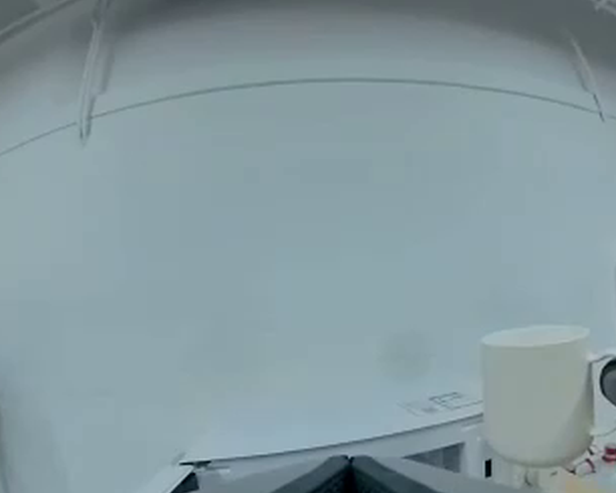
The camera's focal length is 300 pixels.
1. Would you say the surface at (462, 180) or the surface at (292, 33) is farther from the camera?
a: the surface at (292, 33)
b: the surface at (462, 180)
a: the surface at (292, 33)
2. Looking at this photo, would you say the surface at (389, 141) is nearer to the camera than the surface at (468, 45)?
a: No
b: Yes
b: Yes
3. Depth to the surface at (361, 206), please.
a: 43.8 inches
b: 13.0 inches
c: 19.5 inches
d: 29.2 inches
a: 43.8 inches
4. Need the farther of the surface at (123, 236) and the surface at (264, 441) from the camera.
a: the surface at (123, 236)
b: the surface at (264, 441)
a: the surface at (123, 236)
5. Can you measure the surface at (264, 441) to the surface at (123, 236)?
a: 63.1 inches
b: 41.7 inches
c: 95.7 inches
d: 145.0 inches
b: 41.7 inches
